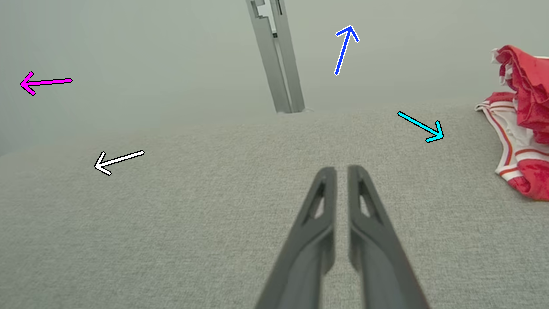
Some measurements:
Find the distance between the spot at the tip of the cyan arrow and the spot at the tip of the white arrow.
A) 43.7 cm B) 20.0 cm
A) 43.7 cm
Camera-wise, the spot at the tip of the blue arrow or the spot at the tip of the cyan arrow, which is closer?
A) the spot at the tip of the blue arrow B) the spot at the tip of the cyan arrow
B) the spot at the tip of the cyan arrow
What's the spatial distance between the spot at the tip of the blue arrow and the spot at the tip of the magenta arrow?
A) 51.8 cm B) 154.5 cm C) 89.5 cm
C) 89.5 cm
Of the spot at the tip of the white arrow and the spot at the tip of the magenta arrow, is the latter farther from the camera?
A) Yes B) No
A) Yes
